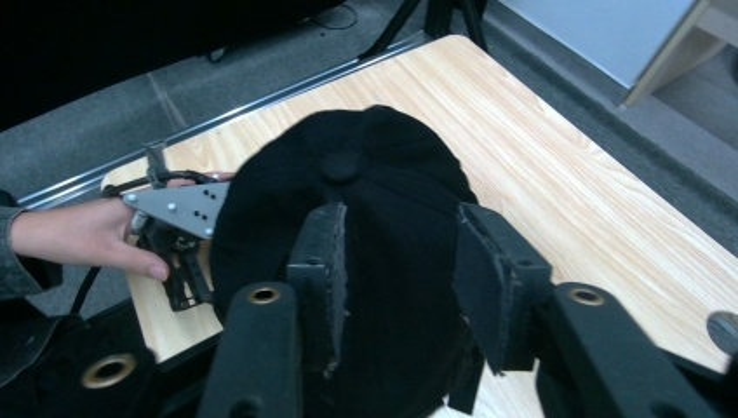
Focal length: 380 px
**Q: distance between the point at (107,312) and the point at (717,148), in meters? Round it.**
Roughly 1.81 meters.

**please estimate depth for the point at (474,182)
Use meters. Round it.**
Roughly 0.49 meters.

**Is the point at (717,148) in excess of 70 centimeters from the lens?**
Yes.

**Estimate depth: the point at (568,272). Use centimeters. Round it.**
Roughly 42 centimeters.

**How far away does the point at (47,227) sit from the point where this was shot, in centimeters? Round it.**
Roughly 33 centimeters.

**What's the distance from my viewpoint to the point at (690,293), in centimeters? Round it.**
Roughly 41 centimeters.

